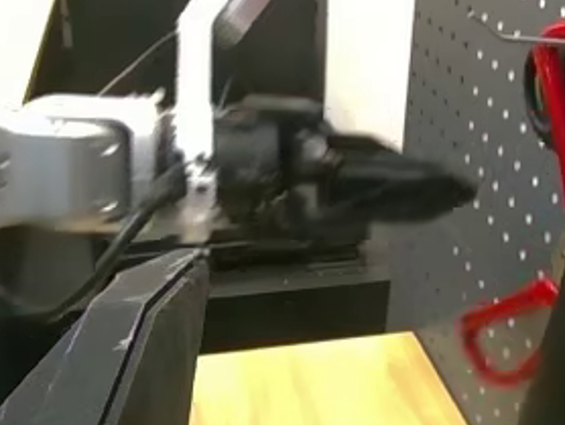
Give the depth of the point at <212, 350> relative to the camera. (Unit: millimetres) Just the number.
970
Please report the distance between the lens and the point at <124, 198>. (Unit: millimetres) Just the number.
406
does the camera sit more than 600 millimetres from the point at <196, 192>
No.
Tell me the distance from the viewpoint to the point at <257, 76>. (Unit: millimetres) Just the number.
1575
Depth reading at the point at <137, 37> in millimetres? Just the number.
1501
